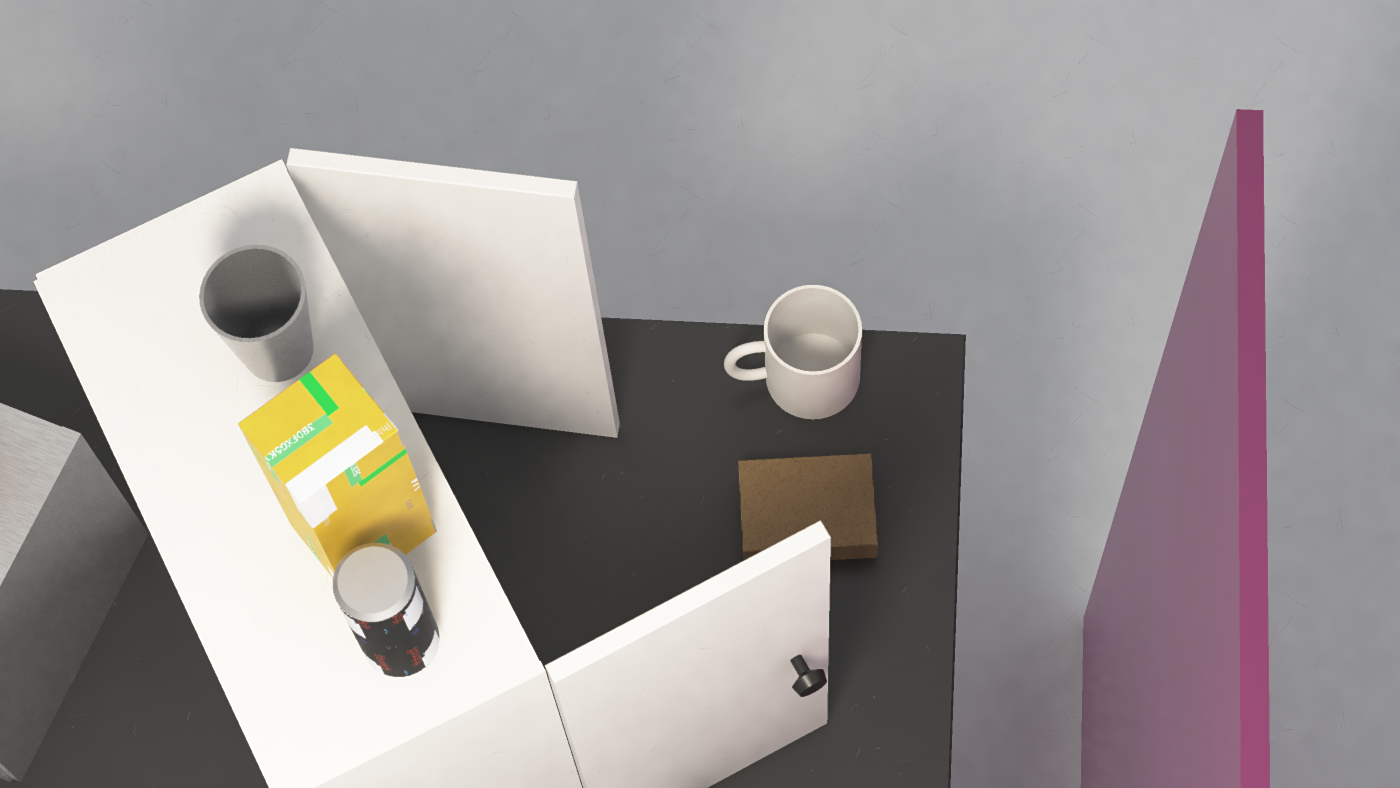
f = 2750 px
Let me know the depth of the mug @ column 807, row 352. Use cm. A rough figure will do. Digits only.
247
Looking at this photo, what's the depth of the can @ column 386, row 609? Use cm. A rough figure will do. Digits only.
175
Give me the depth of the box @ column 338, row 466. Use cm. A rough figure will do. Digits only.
172
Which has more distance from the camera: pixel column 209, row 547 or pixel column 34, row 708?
pixel column 34, row 708
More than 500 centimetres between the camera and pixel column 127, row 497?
No
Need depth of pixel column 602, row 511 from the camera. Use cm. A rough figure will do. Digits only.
242
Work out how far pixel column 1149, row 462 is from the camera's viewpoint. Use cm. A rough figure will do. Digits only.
258
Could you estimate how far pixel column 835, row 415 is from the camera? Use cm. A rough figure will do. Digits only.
245
